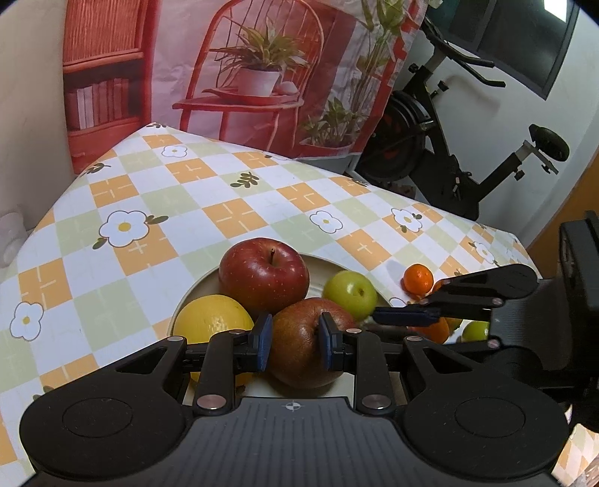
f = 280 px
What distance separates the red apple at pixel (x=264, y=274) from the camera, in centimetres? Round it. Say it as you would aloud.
nineteen centimetres
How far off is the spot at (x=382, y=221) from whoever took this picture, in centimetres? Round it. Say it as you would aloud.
forty centimetres
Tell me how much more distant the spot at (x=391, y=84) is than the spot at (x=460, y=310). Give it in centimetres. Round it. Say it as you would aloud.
eighty-seven centimetres
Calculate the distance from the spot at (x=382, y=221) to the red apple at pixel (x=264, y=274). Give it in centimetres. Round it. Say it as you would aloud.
twenty-six centimetres
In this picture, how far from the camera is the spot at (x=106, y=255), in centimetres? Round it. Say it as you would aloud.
twenty-two centimetres
